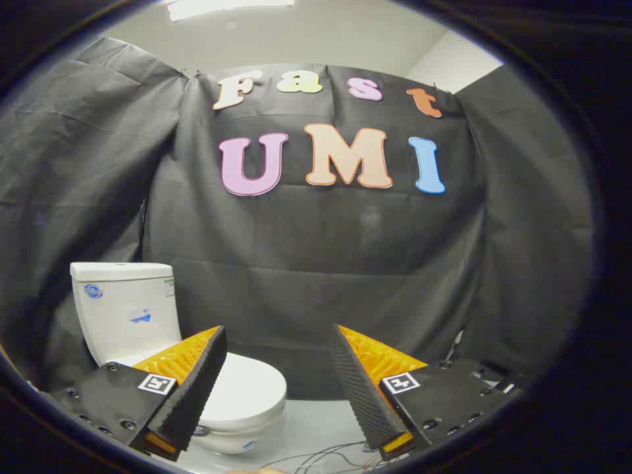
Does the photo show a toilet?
yep

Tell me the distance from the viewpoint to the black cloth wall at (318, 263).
0.775 metres

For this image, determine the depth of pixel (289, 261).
0.777 metres

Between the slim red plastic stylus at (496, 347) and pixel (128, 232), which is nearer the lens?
No slim red plastic stylus in view, so I can't say.

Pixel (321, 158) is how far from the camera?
0.759 metres

